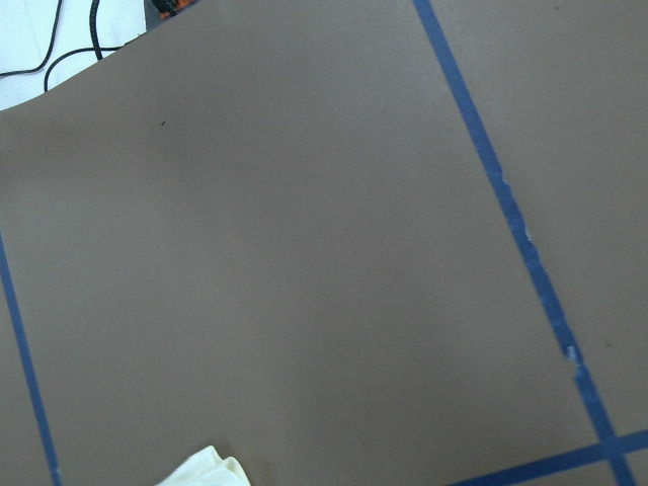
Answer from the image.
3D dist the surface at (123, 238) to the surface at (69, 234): 5 centimeters
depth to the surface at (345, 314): 33 centimeters
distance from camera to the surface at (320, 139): 34 centimeters
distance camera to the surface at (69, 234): 39 centimeters
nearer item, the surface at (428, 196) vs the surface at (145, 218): the surface at (428, 196)
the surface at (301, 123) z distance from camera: 35 centimeters
